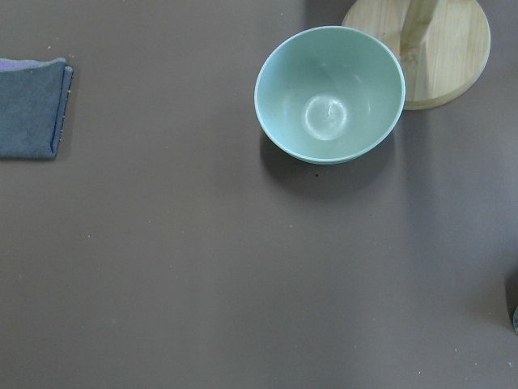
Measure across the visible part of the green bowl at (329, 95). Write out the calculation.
Real span ≈ 13.3 cm
Edge pixels: (265, 62), (393, 126)
Apparent span = sqrt((393 - 265)^2 + (126 - 62)^2) = 143 px
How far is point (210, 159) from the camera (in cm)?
40.7
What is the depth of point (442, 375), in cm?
32.4
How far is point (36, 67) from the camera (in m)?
0.463
